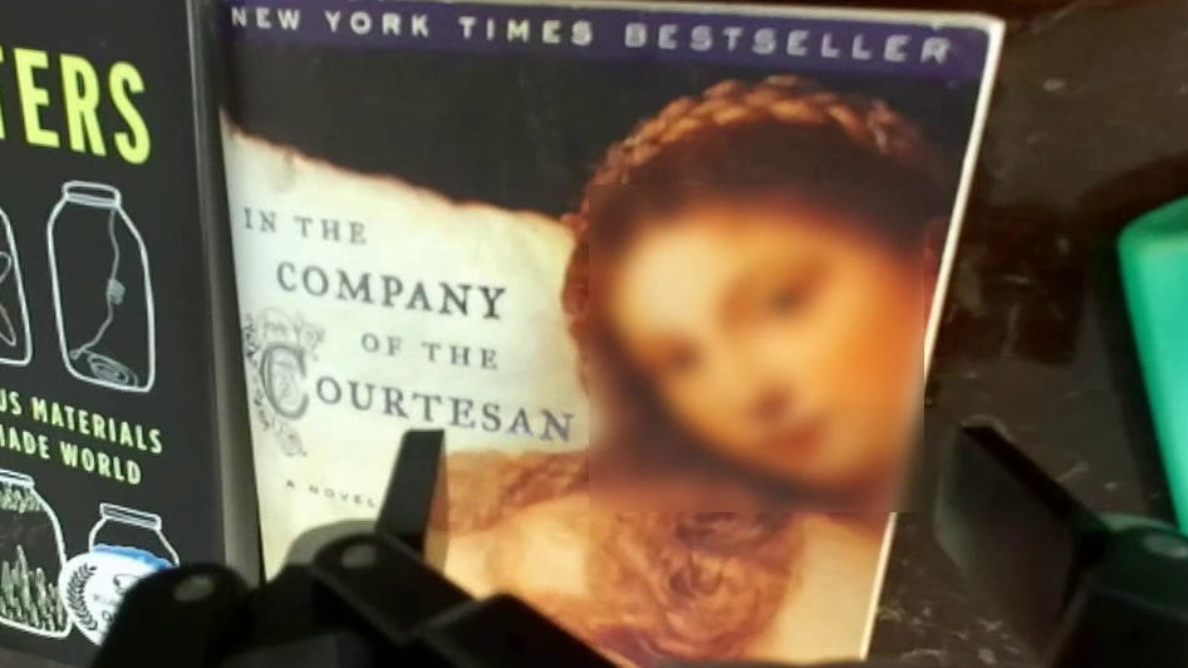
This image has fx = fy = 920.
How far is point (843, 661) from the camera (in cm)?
17.6
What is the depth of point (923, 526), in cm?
18.5
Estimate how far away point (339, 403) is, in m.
0.19
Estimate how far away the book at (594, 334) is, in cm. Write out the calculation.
Physical size ~ 13.1 cm
Endpoints: (242, 321), (930, 348)
Size in the image = sqrt((930 - 242)**2 + (348 - 321)**2) = 689 px
Distance from the camera = focal length * physical size / size in the image = 920 * 13.1 / 689 = 17.5 cm
